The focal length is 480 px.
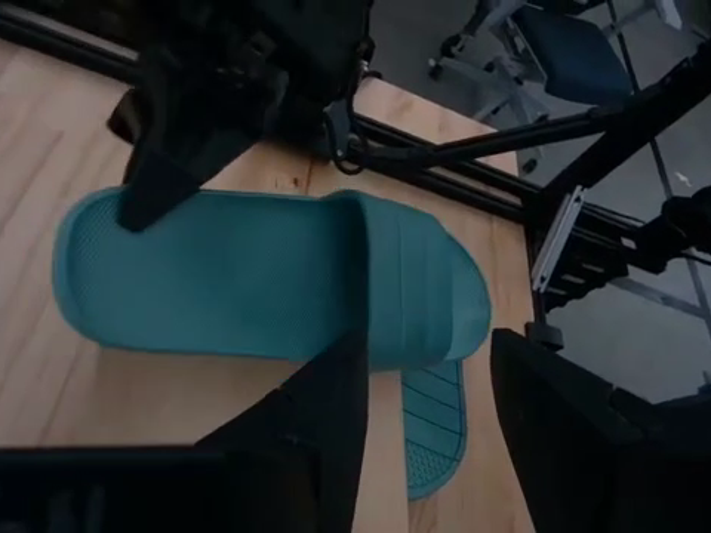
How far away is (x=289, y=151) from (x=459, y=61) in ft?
6.829

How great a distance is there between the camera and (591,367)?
1.835 metres

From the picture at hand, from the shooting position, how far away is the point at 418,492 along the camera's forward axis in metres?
0.400

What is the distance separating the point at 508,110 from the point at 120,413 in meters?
2.380

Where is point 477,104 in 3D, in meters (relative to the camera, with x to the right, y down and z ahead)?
(0.607, -0.802, 2.342)

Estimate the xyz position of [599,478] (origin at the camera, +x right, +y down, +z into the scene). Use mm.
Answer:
(32, 28, 60)

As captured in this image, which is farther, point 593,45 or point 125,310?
point 593,45

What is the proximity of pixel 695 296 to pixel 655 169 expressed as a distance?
882mm

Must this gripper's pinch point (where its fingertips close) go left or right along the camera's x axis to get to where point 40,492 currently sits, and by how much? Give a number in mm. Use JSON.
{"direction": "left", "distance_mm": 41}

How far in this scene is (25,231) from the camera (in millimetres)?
445

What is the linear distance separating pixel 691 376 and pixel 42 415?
242.8cm

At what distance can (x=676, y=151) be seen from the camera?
302.8cm

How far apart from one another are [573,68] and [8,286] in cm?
192.6

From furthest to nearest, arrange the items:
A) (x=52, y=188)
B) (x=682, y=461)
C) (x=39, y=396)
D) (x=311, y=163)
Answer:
(x=311, y=163) > (x=52, y=188) > (x=39, y=396) > (x=682, y=461)

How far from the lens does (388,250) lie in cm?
26.0

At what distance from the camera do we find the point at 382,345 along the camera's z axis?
0.259m

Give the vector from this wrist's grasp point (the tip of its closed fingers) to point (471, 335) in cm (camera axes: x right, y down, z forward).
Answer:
(6.2, 2.7, 21.3)

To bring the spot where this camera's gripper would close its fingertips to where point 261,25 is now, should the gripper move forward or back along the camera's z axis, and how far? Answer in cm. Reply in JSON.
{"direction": "forward", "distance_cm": 10.0}

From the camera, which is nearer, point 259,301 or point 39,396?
point 259,301

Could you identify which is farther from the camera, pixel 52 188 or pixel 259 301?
pixel 52 188

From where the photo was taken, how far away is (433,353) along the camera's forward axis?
0.910ft

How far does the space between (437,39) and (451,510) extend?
2.530 meters

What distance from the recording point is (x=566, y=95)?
1774 mm

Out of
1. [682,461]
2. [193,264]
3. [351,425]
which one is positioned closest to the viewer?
[682,461]

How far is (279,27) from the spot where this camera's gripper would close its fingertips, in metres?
0.160

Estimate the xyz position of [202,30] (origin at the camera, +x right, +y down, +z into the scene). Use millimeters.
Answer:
(-69, -107, 222)

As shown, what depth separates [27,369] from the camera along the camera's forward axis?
1.295 ft
